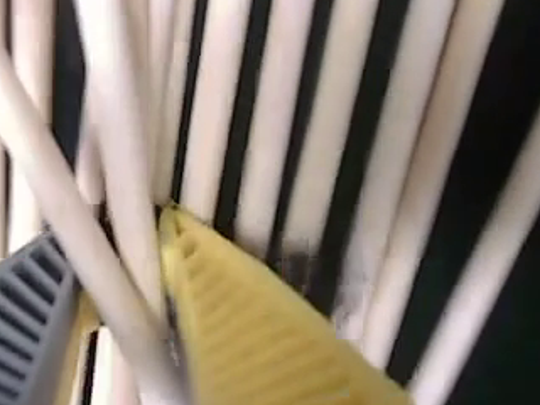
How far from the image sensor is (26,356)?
0.095m

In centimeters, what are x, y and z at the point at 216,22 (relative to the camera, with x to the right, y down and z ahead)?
(-0.7, -2.5, 10.6)

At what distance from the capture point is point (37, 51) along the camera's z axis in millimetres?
112

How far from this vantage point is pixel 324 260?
12.9 cm

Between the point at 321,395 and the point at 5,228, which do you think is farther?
the point at 5,228

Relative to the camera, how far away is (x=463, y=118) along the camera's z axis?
0.369 ft

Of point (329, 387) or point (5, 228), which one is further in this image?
point (5, 228)

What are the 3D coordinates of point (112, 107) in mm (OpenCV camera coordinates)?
(-21, -13, 102)

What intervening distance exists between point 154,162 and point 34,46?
26 mm

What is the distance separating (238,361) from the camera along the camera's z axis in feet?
0.324

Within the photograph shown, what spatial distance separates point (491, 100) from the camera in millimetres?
112

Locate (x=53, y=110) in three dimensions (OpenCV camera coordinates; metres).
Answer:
(-0.035, -0.015, 0.121)

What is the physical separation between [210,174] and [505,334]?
0.181ft

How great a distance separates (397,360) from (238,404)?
5.1cm

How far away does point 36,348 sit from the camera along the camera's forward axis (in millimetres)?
96

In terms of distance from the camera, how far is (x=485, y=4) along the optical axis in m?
0.103

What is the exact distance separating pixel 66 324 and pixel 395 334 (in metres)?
0.056

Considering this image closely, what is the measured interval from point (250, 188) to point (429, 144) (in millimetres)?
27

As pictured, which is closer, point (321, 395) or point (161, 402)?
point (321, 395)

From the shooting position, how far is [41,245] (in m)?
0.112

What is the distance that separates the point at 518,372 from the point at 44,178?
0.283 ft
